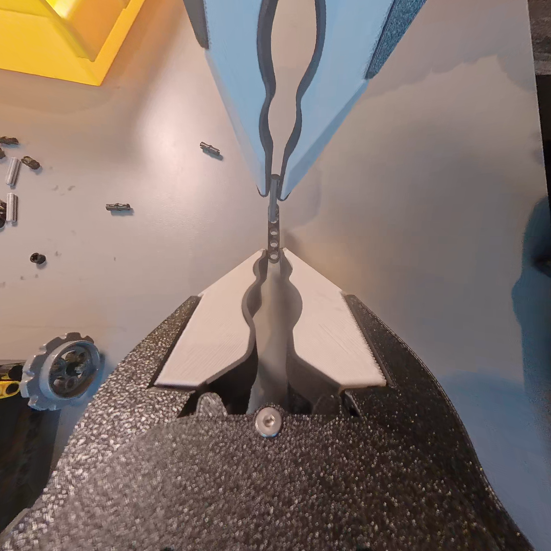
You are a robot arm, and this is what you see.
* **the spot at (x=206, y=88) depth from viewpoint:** 0.203 meters
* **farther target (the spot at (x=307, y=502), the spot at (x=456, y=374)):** The spot at (x=456, y=374)
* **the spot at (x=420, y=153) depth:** 0.183 meters
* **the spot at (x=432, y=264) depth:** 0.162 meters
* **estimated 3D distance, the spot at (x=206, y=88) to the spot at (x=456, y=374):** 0.291 meters
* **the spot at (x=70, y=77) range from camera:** 0.200 meters
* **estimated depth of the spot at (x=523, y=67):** 0.200 meters
